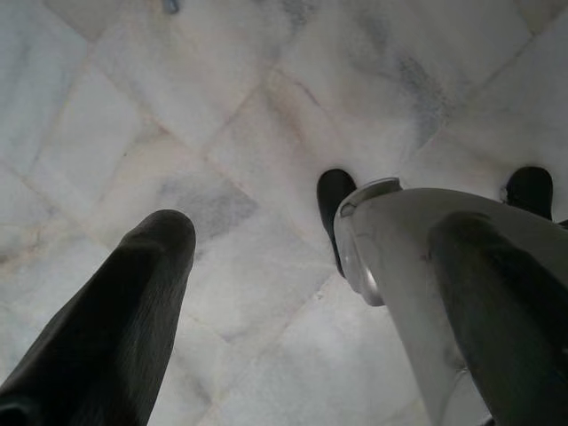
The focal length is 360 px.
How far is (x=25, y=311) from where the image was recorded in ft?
2.235

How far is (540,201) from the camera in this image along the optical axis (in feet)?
1.850

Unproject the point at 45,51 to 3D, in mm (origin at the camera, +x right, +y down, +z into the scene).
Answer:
(-410, -274, 610)

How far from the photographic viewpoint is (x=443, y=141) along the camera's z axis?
0.583 meters

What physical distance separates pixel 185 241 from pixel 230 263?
1.829ft

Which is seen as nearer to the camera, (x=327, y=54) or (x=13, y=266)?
(x=327, y=54)

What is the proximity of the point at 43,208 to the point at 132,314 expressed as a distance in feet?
2.372

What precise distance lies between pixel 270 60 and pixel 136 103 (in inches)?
9.34

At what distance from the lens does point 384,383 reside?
651mm

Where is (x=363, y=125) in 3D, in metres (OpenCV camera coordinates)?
(0.123, -0.142, 0.589)

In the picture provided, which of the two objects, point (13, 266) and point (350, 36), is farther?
point (13, 266)

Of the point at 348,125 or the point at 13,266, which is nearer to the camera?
the point at 348,125

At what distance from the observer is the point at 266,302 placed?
644 millimetres

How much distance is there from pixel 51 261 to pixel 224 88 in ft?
1.470

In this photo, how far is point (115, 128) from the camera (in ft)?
2.033

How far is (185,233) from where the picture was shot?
0.093 metres

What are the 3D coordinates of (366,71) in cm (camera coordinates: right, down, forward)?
(12.7, -22.6, 57.6)

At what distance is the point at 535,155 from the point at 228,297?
0.561 m

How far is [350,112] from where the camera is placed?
0.587m

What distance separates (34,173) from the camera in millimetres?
645

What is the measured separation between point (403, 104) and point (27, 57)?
0.636m
